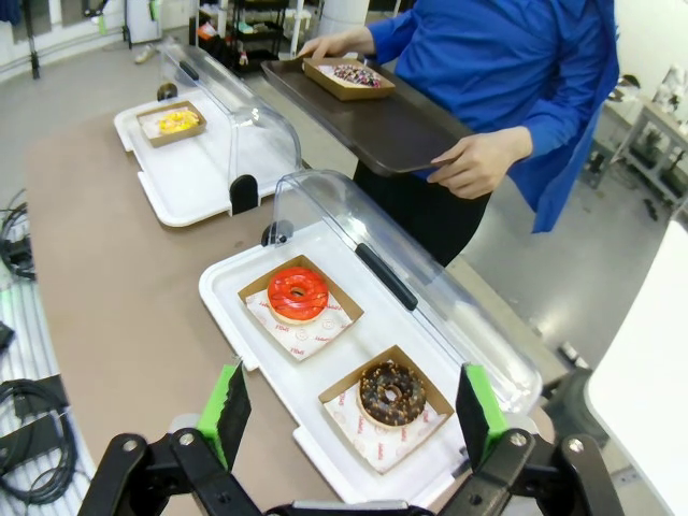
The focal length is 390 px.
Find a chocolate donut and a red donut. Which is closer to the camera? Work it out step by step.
Chocolate donut: pixel (385, 378), depth ≈ 50.8 cm
Red donut: pixel (297, 290), depth ≈ 57.1 cm
Depths: 50.8 < 57.1
Closer: chocolate donut
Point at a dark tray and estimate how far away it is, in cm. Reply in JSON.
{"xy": [395, 133], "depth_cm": 61.4}
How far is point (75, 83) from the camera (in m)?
2.448
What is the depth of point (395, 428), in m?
0.481
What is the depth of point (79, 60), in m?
2.719
